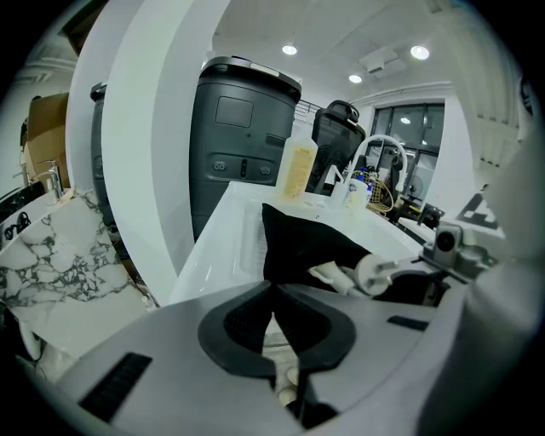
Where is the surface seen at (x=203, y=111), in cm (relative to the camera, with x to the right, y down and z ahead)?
(-29.4, -45.9, 42.2)

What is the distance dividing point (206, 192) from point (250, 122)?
1.279ft

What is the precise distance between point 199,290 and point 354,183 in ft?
1.97

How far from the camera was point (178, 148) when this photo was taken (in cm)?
35.2

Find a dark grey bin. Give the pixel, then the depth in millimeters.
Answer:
(243, 128), 506 millimeters

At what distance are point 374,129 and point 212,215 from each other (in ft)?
24.44

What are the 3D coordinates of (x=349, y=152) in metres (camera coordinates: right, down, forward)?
(0.638, -0.547, 0.899)

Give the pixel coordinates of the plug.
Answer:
[375,272]

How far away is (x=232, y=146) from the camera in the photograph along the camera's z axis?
531 millimetres

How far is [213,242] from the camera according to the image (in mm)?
188

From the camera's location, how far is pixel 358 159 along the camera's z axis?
1521 mm

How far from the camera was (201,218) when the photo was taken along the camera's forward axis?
24.35 inches

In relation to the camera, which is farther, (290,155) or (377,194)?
(377,194)

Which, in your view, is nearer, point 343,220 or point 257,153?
point 343,220

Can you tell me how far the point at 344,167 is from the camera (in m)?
0.96

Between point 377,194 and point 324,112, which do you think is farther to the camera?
point 377,194

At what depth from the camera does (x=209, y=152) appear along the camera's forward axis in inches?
20.03

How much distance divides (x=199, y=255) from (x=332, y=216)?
49.8 centimetres

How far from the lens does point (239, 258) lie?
18.8 centimetres
